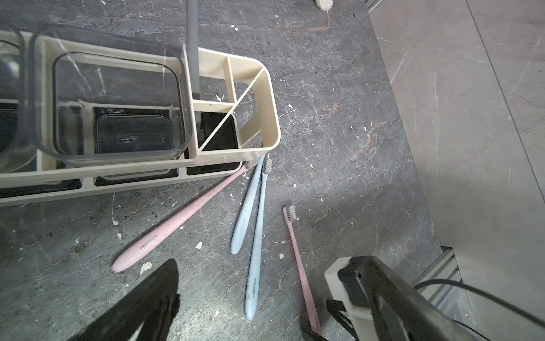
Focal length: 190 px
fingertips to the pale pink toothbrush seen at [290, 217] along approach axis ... 16 cm.
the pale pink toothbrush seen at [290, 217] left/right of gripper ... Right.
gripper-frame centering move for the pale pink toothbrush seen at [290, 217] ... Right: 3 cm, then down: 11 cm.
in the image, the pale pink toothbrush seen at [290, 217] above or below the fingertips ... Above.
